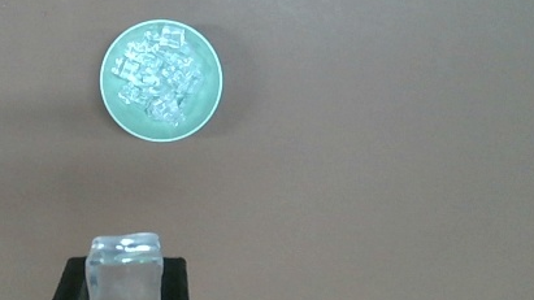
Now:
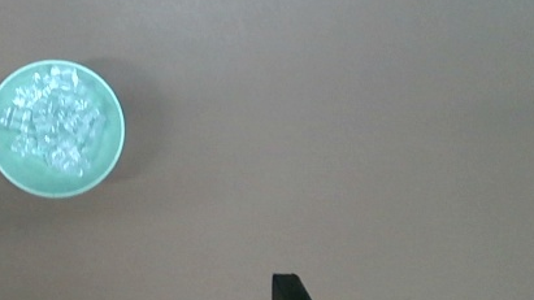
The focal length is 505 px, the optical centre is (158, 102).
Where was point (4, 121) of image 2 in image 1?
[115, 70]
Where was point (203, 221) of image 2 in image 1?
[279, 183]
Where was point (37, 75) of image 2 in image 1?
[148, 33]
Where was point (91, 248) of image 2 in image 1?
[175, 194]
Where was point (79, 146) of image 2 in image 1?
[178, 100]
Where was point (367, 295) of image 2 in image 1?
[427, 275]
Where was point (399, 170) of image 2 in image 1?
[476, 161]
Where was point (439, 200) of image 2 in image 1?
[513, 195]
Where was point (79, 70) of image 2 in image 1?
[187, 32]
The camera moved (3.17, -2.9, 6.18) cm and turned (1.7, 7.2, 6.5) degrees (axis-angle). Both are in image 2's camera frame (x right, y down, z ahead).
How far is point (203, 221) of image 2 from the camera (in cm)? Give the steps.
In image 1: (279, 183)
Lens distortion: small
With the camera's turn undone = (279, 183) rotated by (-1.7, -7.2, -6.5) degrees = (223, 186)
Parallax in y = 186 - 221 = -35 px
Pixels from centre = 186 - 102 = 84 px
Depth = (focal length * move down - pixels from centre * move ahead) / parallax = (505 * (-2.9) - 84 * 6.18) / (-35) = (-1464.5 - 519.12) / (-35) = -1983.62 / (-35) = 56.7 cm
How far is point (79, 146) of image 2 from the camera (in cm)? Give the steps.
In image 1: (178, 100)
Lens distortion: small
With the camera's turn undone = (178, 100) rotated by (-1.7, -7.2, -6.5) degrees = (115, 116)
Parallax in x = 115 - 79 = 36 px
Pixels from centre = 115 - 158 = -43 px
Depth = (focal length * move right - pixels from centre * move ahead) / parallax = (505 * 3.17 - (-43) * 6.18) / 36 = (1600.85 - (-265.74)) / 36 = 1866.59 / 36 = 51.8 cm
